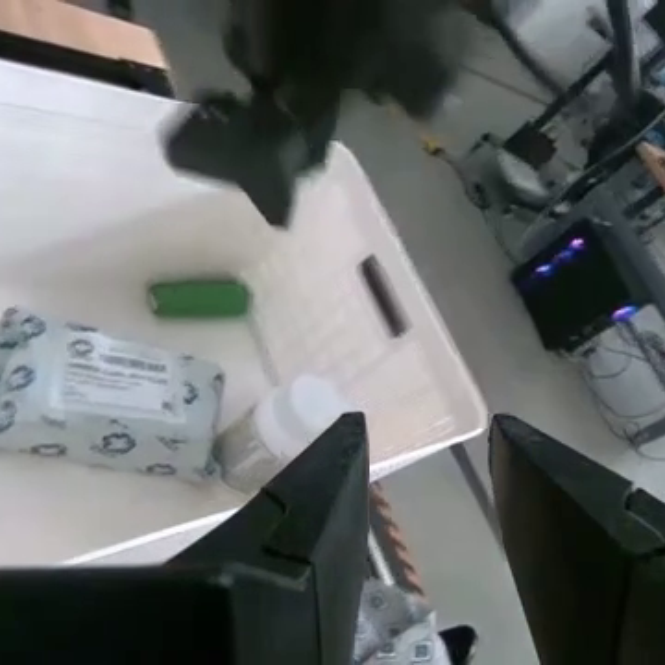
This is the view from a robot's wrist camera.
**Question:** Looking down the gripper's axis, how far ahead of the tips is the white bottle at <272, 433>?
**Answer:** about 32.1 cm

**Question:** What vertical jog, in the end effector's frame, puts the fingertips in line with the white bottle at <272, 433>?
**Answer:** down by 18.6 cm

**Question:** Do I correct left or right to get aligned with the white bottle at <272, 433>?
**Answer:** left

